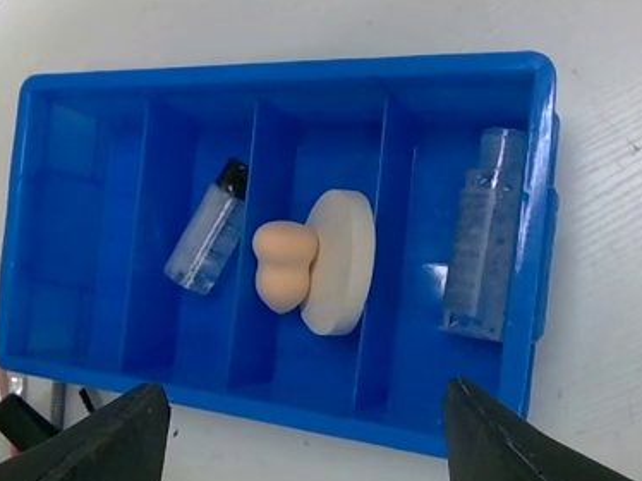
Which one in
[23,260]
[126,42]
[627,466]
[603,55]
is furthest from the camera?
[126,42]

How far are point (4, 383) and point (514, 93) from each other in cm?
45.8

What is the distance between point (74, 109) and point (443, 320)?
305mm

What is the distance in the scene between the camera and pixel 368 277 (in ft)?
1.216

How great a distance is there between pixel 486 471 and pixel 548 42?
35.9cm

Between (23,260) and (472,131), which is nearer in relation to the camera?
(472,131)

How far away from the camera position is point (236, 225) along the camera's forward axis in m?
0.457

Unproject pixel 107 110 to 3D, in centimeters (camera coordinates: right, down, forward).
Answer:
(-15.2, -9.2, 49.5)

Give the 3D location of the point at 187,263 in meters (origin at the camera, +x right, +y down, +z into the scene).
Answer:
(-0.088, 0.016, 0.454)

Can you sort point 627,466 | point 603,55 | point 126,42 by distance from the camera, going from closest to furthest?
point 627,466 < point 603,55 < point 126,42

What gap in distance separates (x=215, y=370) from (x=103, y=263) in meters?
0.129

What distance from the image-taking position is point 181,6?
0.525 metres

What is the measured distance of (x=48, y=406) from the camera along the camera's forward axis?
53.7 cm

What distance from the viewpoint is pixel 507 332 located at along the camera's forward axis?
32.2 cm

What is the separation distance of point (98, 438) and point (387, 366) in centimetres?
32.2

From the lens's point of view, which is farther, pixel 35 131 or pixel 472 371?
pixel 35 131

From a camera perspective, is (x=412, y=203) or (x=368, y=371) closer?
(x=368, y=371)

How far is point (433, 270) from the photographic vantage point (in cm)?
41.9

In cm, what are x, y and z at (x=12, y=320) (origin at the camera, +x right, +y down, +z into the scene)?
(-20.9, 5.4, 45.6)

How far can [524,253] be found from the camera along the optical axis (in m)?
0.324

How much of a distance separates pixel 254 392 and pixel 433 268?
132mm

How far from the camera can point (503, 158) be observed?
14.84 inches

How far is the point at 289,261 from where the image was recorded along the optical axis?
40.7 cm
